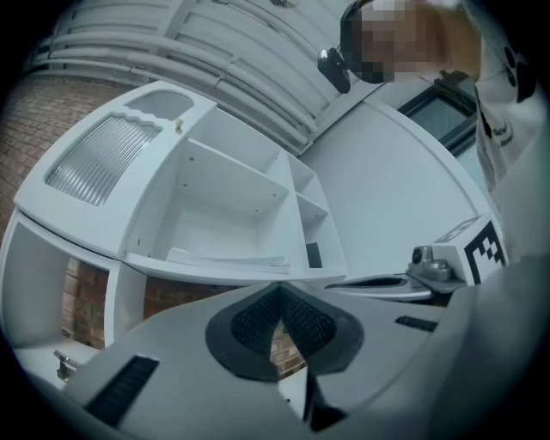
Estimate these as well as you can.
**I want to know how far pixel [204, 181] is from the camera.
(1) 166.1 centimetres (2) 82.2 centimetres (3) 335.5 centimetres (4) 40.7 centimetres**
4

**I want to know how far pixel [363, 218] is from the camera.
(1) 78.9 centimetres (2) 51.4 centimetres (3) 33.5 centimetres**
1

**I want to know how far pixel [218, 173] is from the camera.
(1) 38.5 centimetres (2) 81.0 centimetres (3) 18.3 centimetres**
1

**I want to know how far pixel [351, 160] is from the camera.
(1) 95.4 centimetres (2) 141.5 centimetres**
1

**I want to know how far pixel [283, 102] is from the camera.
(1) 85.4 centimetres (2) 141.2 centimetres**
1

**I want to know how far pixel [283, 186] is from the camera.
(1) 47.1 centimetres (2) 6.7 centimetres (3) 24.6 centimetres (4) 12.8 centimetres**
1

